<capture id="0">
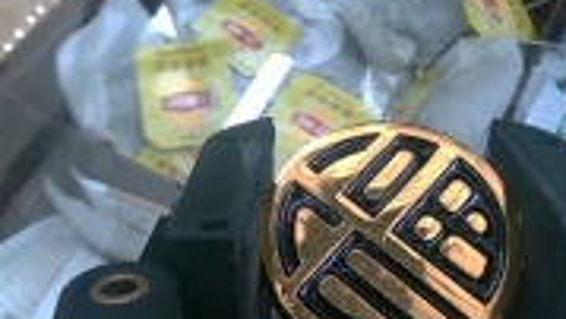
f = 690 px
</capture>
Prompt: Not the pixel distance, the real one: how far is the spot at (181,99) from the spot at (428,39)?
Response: approximately 0.079 metres

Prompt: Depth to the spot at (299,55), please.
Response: approximately 0.227 metres

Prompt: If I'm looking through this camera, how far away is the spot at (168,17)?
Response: approximately 0.220 metres

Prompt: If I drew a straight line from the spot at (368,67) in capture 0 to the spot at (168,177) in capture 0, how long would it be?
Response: approximately 0.084 metres

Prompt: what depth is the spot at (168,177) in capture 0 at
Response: approximately 0.179 metres

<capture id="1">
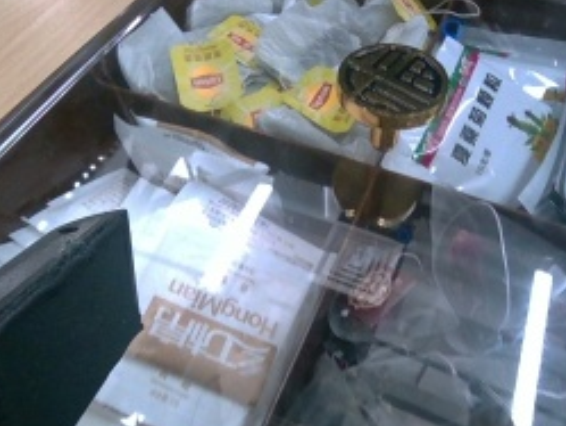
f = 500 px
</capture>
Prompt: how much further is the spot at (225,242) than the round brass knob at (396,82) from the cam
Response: approximately 0.036 metres

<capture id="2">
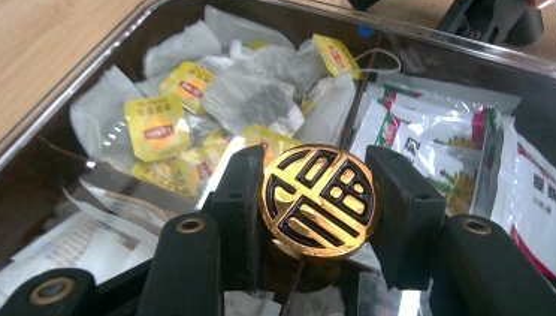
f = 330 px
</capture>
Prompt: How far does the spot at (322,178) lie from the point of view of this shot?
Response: approximately 0.095 metres

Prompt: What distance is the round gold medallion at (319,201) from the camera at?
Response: approximately 0.091 metres

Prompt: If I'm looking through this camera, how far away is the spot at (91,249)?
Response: approximately 0.148 metres

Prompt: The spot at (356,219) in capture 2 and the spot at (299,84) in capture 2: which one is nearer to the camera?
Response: the spot at (356,219) in capture 2

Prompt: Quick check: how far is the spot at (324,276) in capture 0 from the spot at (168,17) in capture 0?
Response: approximately 0.148 metres

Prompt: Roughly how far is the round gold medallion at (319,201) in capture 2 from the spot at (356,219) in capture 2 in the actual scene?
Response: approximately 0.011 metres

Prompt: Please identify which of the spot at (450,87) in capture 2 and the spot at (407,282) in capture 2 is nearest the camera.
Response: the spot at (407,282) in capture 2

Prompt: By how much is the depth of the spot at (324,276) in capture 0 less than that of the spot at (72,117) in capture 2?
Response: 0.055 metres

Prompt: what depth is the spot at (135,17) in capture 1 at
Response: approximately 0.217 metres

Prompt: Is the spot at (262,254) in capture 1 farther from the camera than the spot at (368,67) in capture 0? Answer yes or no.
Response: no

